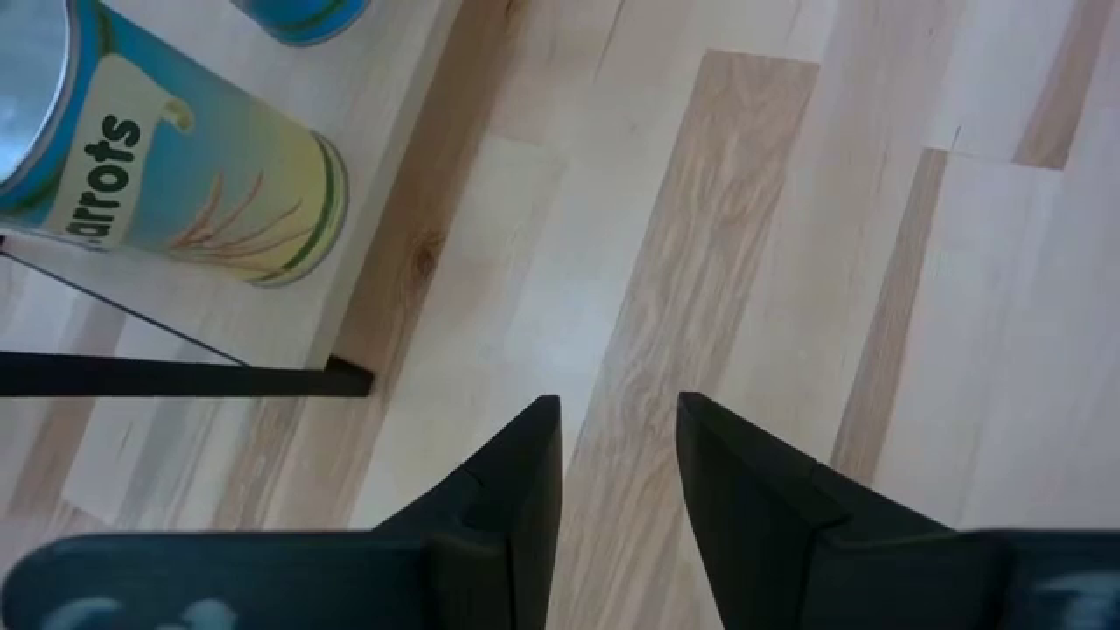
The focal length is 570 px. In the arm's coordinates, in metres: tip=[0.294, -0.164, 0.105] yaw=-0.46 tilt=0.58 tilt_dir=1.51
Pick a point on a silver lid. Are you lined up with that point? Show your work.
Silver lid: at (41, 76)
Where the gripper would land: (667, 422)
Error right in the picture ≈ -0.130 m
Error up in the picture ≈ 0.080 m
Picture right, in the arm's axes = (cos(yaw), sin(yaw)) = (cos(-0.46), sin(-0.46)) = (0.896, -0.444)
Picture up, in the arm's axes = (-sin(yaw), cos(yaw)) = (0.444, 0.896)
Move = error right × picture right + error up × picture up = -0.130 × (0.896, -0.444) + 0.080 × (0.444, 0.896) = (-0.081, 0.129) m
Goal = tip + move = (0.294, -0.164) + (-0.081, 0.129) = (0.213, -0.035) m
Length of the move = √((-0.081)² + 0.129²) = 0.152 m
Lined up (within 0.02 m)? 0.152 ≥ 0.02, so no
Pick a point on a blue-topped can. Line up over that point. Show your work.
Blue-topped can: at (289, 27)
Where the gripper would land: (667, 422)
Error right in the picture ≈ -0.141 m
Error up in the picture ≈ 0.159 m
Picture right, in the arm's axes = (cos(yaw), sin(yaw)) = (cos(-0.46), sin(-0.46)) = (0.896, -0.444)
Picture up, in the arm's axes = (-sin(yaw), cos(yaw)) = (0.444, 0.896)
Move = error right × picture right + error up × picture up = -0.141 × (0.896, -0.444) + 0.159 × (0.444, 0.896) = (-0.056, 0.205) m
Goal = tip + move = (0.294, -0.164) + (-0.056, 0.205) = (0.238, 0.041) m
Length of the move = √((-0.056)² + 0.205²) = 0.213 m
Lined up to begin with (within 0.02 m)? 0.213 ≥ 0.02, so no
